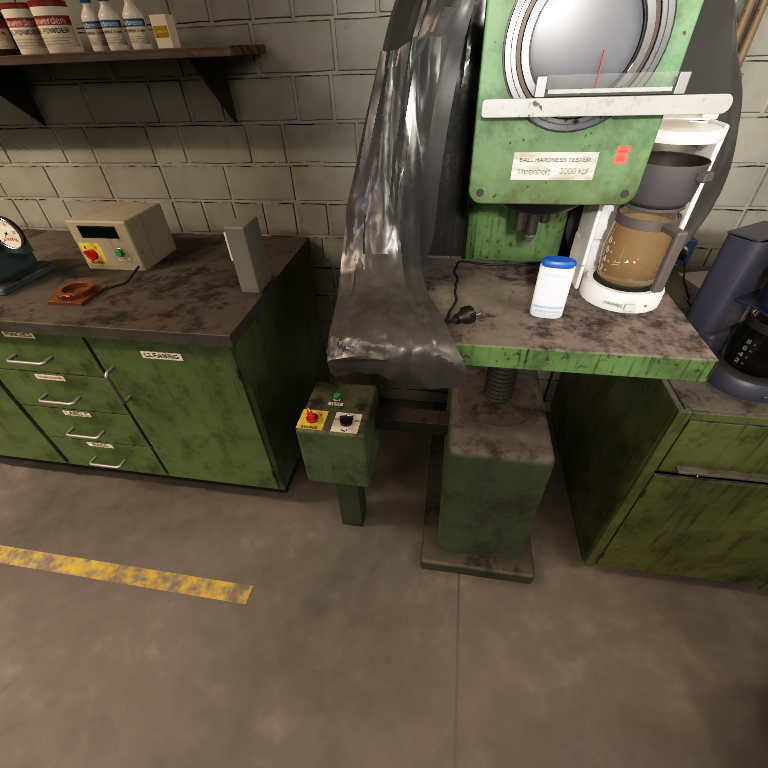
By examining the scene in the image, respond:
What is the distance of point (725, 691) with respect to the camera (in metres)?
1.122

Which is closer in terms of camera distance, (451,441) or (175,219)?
(451,441)

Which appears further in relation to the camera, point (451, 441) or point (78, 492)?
point (78, 492)

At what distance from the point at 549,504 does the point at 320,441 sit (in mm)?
999

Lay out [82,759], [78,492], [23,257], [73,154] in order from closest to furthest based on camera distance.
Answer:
1. [82,759]
2. [23,257]
3. [73,154]
4. [78,492]

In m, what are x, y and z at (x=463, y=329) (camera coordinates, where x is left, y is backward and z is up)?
(-0.166, -0.840, 0.114)

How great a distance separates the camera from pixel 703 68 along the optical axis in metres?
0.811

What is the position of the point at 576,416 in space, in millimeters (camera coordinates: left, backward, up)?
(-733, -1530, -124)

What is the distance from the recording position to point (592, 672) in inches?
45.92

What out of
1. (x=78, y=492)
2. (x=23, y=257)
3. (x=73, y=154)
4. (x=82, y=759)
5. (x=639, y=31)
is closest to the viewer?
(x=639, y=31)

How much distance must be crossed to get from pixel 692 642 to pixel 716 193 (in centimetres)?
127.5

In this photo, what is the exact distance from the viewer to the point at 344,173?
1.418 m

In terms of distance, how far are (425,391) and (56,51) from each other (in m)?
1.737

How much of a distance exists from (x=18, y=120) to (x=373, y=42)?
135.2 centimetres

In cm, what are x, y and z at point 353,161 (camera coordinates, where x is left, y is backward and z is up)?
(10.5, -138.8, 76.9)

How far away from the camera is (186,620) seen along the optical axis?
131.0cm

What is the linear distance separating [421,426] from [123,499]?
1.326m

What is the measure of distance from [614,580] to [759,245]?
1.097 metres

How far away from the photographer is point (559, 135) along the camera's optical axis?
653mm

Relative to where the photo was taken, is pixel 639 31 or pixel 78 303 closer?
pixel 639 31

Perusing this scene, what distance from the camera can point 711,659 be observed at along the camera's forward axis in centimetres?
118.0

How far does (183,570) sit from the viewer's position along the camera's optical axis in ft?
4.712

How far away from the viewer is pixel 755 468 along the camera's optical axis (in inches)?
37.13
